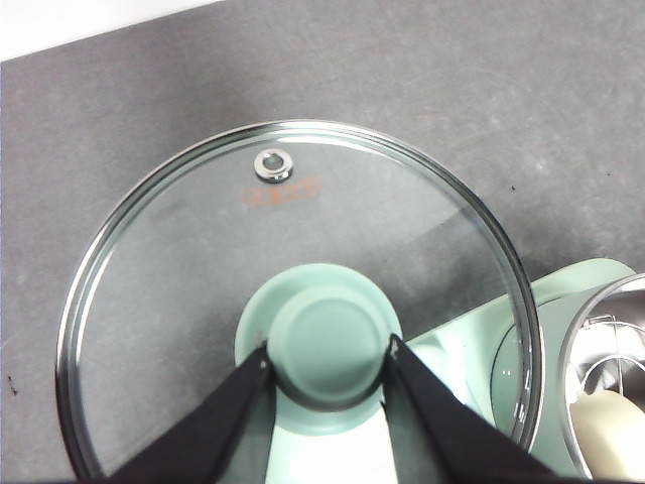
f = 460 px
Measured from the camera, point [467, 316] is 34.8 centimetres away.
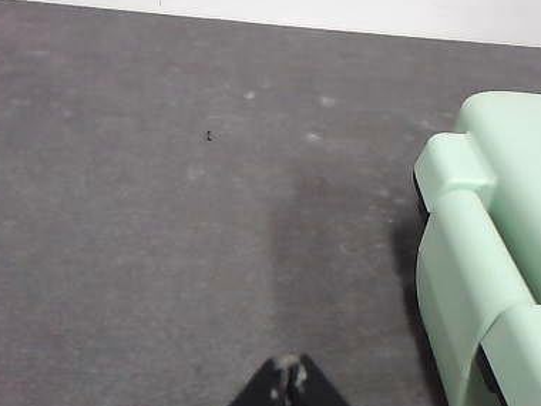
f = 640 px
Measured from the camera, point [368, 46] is 66.6 centimetres away.
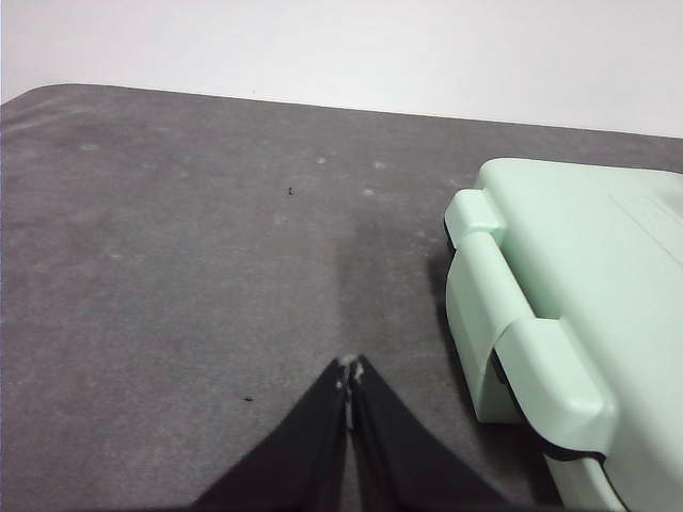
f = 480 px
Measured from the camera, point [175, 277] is 32.9 centimetres away.
